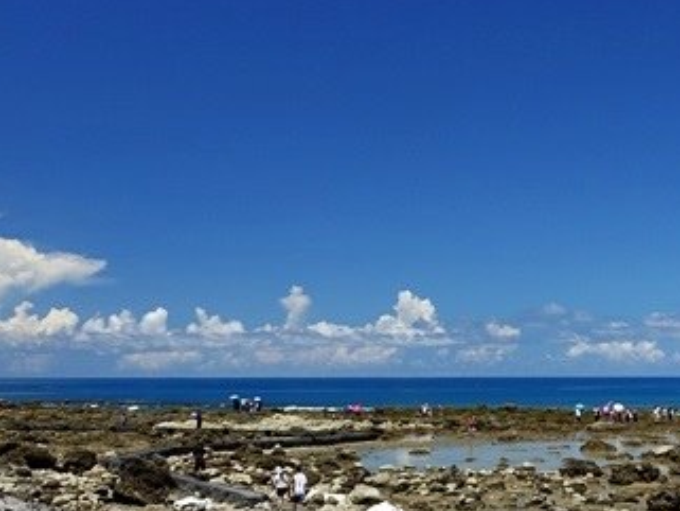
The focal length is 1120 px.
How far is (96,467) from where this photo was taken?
1528 inches

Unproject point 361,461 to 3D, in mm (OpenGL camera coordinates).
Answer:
(973, -8149, -45182)

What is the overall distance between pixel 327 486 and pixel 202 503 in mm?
5354

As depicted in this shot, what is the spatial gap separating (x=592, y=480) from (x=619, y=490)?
8.33ft

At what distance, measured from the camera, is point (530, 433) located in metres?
60.0

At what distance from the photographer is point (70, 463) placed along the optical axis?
1545 inches

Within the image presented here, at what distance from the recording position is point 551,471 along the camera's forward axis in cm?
3887

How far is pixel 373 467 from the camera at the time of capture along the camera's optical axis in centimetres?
4228

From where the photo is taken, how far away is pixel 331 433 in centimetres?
5637

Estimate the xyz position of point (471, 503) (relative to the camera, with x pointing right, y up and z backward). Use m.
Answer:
(3.50, -6.52, -29.48)

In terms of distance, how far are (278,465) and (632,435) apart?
2555cm

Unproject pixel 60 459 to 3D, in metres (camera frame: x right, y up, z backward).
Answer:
(-9.37, -6.97, -40.90)

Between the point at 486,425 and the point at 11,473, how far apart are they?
3332cm

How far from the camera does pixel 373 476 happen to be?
3713 centimetres

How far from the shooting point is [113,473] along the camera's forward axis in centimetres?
3521

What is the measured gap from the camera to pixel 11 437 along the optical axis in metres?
52.2

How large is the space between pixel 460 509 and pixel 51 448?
23579 mm
